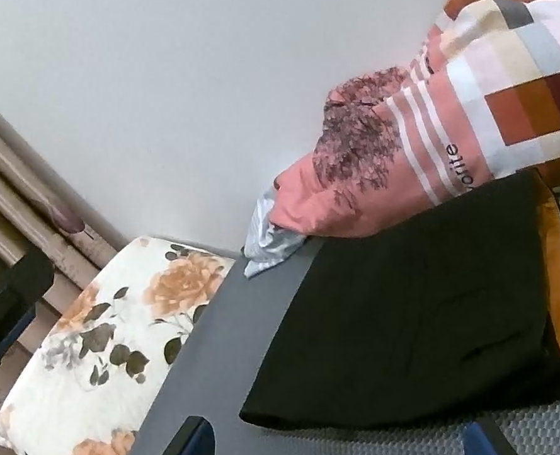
Give the depth of the floral cushion @ (114, 331) relative to the camera. Give it in centimeters. No need to be exact. 72 cm
Which is farther from the spot the photo was taken from, point (298, 149) or point (503, 205)? point (298, 149)
Tell me if point (337, 229) is beyond 21 cm from the camera. Return a boolean. true
Where along the depth axis is point (70, 354), counting from the camera? Give it in centimeters. No need to be exact. 69 cm
How far into the scene is point (153, 346), counting from the camera? Give it in centimeters. No need to be exact. 69 cm
Let me know the depth of point (472, 52). Give it in centimeters. No need to be exact. 32 cm
How far do you reckon the floral cushion @ (114, 331) is from point (298, 149)? Give it in centimeters. No need to be exact. 50 cm
